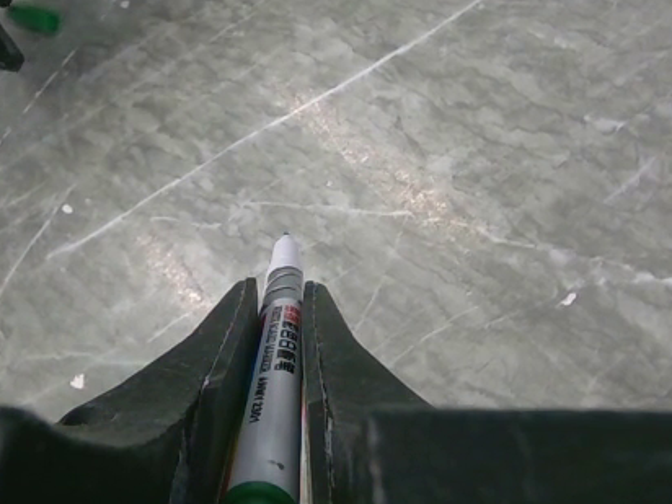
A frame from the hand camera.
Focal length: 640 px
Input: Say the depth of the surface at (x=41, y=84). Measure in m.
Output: 0.420 meters.
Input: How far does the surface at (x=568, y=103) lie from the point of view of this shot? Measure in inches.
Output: 12.1 inches.
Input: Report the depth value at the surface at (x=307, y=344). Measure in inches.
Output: 4.3 inches.
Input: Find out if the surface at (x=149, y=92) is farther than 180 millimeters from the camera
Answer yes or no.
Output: Yes.
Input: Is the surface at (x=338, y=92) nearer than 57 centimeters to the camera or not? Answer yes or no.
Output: Yes.
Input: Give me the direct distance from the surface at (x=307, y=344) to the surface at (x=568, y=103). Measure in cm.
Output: 24.6 centimeters.
